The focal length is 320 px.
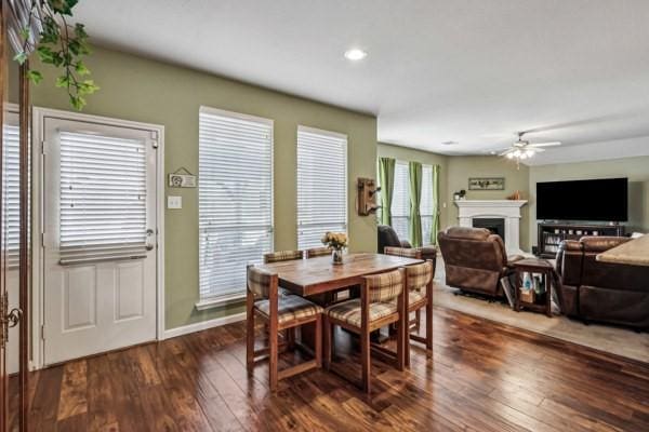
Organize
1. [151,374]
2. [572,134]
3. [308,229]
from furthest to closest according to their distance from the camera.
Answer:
1. [572,134]
2. [308,229]
3. [151,374]

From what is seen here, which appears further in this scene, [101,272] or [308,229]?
[308,229]

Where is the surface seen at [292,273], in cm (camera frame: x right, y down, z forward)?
(-26, 47, 262)

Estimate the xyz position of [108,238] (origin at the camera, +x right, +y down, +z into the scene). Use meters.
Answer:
(-1.93, 0.20, 2.90)

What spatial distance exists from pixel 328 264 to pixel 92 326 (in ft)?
7.00

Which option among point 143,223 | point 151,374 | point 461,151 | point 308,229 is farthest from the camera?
point 461,151

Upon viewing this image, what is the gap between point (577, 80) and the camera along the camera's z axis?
3635 mm

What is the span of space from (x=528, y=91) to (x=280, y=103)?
3.04 m

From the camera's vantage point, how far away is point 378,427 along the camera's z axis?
75.8 inches

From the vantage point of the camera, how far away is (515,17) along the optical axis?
2453 millimetres

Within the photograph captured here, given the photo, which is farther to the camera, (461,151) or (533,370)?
(461,151)

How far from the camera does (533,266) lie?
382 cm

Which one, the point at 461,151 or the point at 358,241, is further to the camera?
the point at 461,151

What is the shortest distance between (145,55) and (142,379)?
2819mm

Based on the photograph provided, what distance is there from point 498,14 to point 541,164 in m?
7.05

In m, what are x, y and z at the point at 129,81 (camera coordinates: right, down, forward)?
(-1.81, -1.25, 3.01)

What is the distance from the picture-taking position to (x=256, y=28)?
2.62 meters

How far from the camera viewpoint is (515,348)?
297 cm

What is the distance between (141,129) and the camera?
9.99 ft

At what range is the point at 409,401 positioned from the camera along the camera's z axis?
217 centimetres

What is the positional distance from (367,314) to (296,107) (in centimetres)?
288

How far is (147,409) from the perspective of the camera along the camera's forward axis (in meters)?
2.10

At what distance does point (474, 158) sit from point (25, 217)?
916cm
